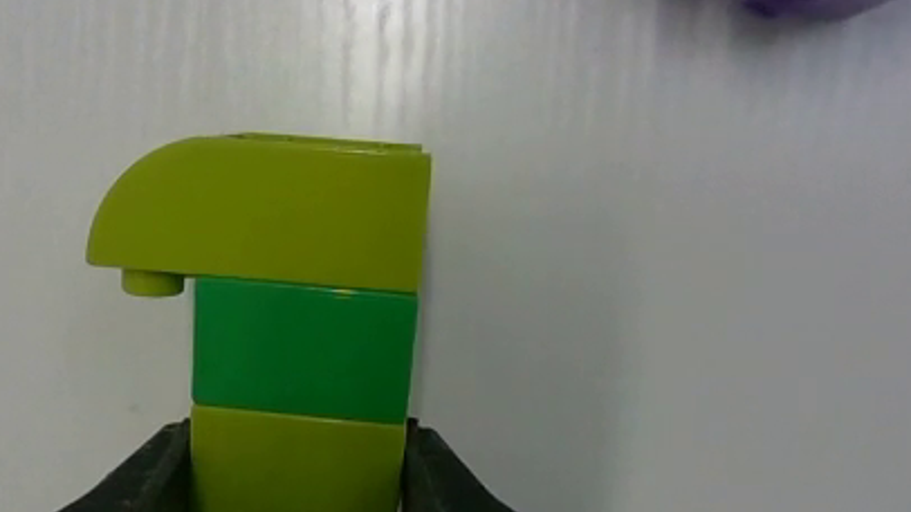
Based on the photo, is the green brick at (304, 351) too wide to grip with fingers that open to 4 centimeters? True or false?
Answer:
false
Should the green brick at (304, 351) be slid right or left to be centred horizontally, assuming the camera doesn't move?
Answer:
right
